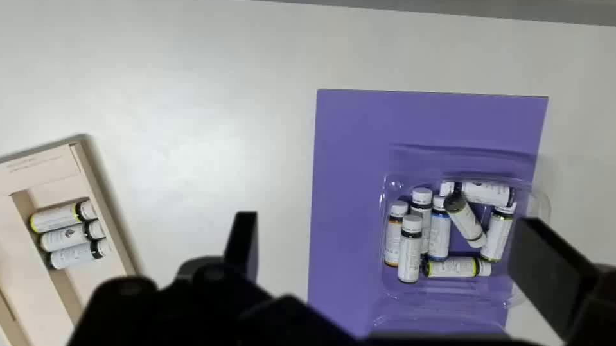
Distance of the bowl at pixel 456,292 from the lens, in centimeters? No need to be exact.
60 centimeters.
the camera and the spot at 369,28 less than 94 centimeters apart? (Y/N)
Y.
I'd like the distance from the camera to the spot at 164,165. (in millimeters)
548 millimeters.
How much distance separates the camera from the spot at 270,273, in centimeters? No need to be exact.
59 centimeters.
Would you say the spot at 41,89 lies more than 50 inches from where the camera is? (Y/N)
N.
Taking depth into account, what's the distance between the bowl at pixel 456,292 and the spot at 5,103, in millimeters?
579 millimeters.
